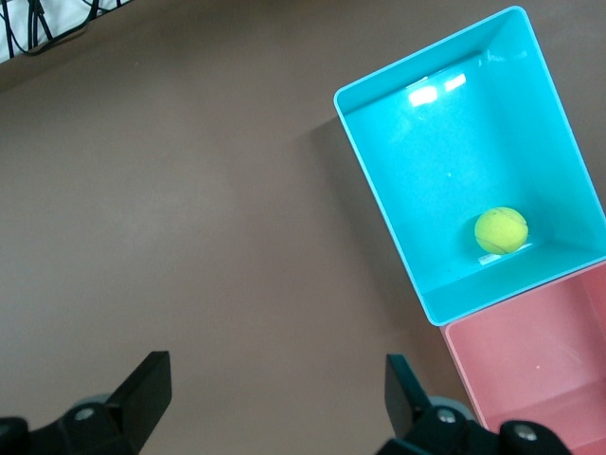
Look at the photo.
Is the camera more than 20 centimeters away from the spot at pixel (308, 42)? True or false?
True.
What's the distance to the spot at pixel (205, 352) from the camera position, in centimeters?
It's 59.0 centimeters away.
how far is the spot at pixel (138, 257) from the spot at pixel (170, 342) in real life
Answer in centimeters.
Roughly 14.7 centimeters in a straight line.
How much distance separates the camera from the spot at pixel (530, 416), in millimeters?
The depth is 565 millimeters.
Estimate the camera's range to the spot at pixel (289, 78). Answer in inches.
About 21.4 inches from the camera.
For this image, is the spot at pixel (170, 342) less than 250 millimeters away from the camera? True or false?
False.
